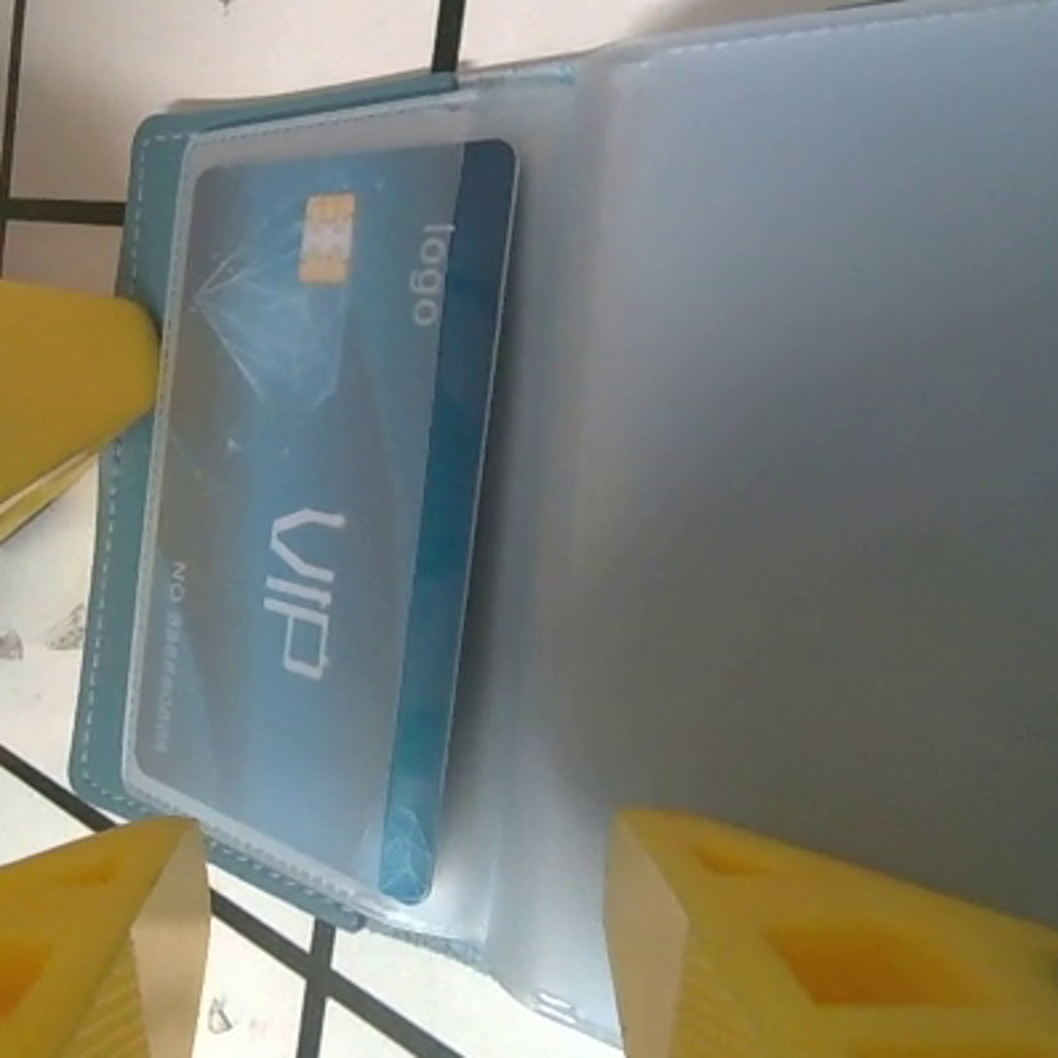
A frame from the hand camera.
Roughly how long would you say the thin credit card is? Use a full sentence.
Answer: The object referred to as the thin credit card is roughly 8.8 centimetres long.
